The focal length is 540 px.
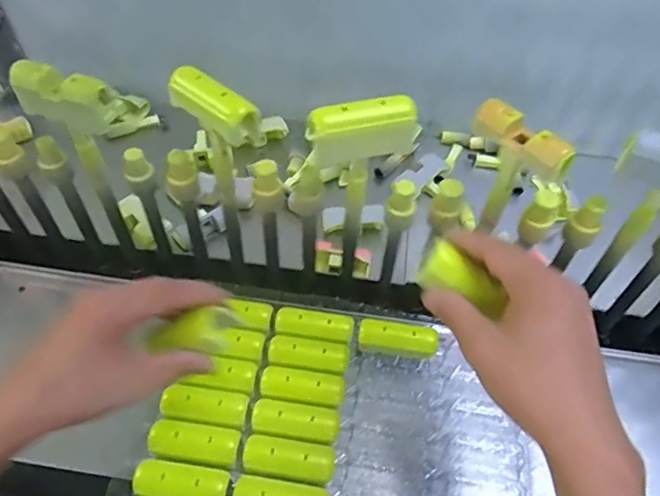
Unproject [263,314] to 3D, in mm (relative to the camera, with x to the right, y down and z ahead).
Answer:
(-66, 66, 531)

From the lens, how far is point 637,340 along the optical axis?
55.7cm

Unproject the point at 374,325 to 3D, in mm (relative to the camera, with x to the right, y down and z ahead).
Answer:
(43, 75, 525)

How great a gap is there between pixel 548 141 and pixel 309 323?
10.78 inches

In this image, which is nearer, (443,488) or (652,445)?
(443,488)

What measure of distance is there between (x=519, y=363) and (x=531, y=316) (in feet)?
0.089

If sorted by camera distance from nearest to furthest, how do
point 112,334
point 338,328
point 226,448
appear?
point 112,334 < point 226,448 < point 338,328

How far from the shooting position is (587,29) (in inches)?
26.23

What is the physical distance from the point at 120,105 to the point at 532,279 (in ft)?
2.040

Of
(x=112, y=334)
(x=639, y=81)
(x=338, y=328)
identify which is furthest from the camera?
(x=639, y=81)

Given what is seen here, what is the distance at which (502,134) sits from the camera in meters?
0.390

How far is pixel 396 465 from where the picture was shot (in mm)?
469

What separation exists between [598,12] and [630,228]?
365 millimetres

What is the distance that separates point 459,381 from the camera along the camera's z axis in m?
0.510

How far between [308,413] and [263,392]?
0.154 feet

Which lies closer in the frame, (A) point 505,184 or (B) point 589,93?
(A) point 505,184

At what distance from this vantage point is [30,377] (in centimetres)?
32.7

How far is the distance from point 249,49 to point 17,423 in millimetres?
524

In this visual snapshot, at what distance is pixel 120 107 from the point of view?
28.97 inches

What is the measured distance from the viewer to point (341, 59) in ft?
2.411

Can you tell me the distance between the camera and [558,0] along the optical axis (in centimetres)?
67.1

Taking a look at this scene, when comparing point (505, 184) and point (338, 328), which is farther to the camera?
point (338, 328)

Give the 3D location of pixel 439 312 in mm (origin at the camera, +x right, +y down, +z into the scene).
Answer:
(71, 42, 348)
